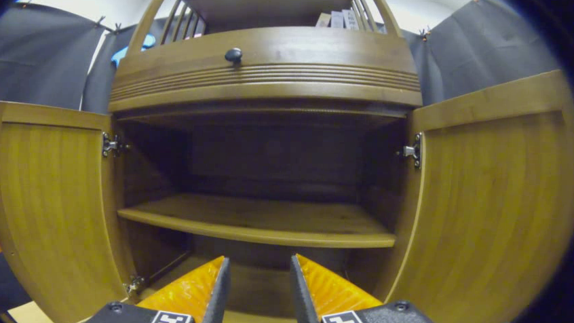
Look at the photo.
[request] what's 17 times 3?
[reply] 17 times 3 is 51.
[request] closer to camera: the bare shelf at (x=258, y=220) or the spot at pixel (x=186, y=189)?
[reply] The bare shelf at (x=258, y=220) is in front.
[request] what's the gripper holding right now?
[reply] nothing, it's empty
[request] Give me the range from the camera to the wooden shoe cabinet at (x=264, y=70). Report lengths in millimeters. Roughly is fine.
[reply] Somewhere near 286 millimetres.
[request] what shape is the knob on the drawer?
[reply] the knob is round.
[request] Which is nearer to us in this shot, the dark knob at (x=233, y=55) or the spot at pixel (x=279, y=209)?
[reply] The dark knob at (x=233, y=55), it seems.
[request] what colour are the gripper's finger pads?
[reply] they're orange with black edges.
